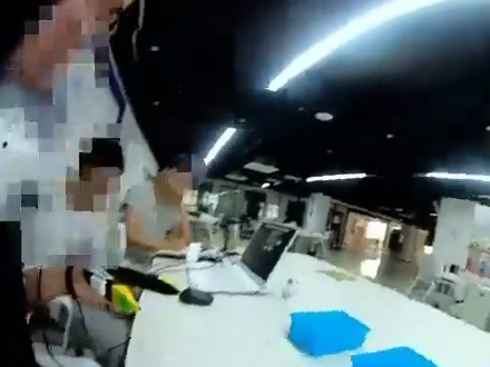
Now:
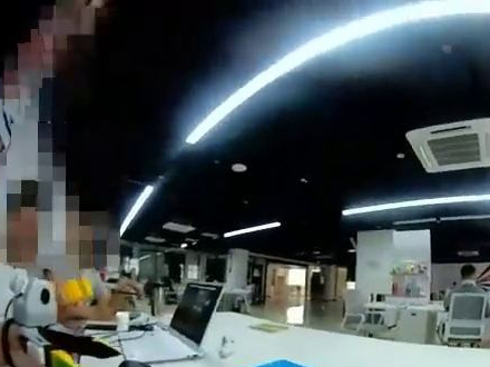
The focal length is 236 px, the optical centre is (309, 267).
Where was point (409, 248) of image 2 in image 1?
[489, 226]
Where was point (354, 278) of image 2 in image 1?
[432, 243]
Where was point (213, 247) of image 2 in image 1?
[295, 190]
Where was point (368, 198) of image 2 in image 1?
[454, 165]
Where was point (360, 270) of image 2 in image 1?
[438, 237]
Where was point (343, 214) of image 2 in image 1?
[428, 176]
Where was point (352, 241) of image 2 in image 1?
[435, 205]
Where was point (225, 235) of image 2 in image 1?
[308, 179]
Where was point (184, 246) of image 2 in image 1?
[266, 185]
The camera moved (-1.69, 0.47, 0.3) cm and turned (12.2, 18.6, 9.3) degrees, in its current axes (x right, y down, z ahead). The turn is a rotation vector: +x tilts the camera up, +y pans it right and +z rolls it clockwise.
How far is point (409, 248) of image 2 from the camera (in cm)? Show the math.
Same point in image 1: (489, 226)
Lens distortion: too large to triangulate
Depth by eye ≈ 403.6 cm
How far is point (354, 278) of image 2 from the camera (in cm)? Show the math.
Same point in image 1: (432, 243)
Lens distortion: too large to triangulate
Depth by eye ≈ 490.8 cm
